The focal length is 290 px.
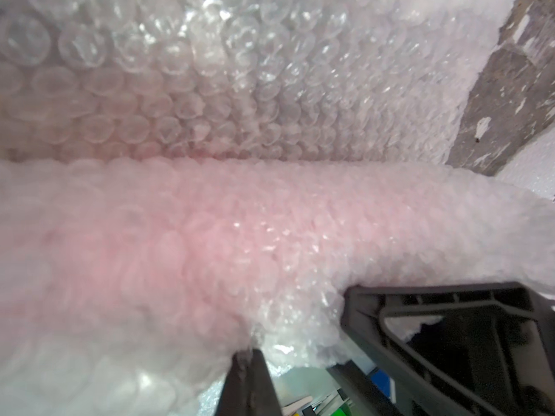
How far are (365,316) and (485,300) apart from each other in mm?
58

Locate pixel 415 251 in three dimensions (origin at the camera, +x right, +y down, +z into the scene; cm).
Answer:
(5.4, 1.6, 12.2)

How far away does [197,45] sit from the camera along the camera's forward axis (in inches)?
3.28

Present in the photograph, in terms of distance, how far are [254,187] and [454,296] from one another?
3.46 inches

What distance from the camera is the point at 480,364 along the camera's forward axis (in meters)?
0.12

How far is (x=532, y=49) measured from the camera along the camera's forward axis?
0.19 meters

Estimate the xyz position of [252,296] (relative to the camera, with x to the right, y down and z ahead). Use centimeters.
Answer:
(-0.8, 2.5, 8.5)

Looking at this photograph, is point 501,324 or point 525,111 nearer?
point 501,324

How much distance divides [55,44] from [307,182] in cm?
8.7

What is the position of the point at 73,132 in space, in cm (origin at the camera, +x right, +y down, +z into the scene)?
(-6.1, -2.1, 7.9)

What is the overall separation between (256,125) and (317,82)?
1.15 inches

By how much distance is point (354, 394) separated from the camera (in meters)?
0.12

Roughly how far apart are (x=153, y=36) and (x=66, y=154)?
43mm

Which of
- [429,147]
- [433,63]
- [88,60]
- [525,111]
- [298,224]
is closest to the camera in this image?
[88,60]

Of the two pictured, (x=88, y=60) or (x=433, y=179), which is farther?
(x=433, y=179)

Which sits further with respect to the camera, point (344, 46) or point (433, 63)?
point (433, 63)

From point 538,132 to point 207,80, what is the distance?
325mm

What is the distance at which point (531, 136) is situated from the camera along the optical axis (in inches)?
11.15

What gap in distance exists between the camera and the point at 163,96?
8.7 centimetres

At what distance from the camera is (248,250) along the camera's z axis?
8.5cm

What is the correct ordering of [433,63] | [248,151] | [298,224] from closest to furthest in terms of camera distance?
[298,224] → [248,151] → [433,63]

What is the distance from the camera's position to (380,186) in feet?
0.42

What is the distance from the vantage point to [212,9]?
0.08m
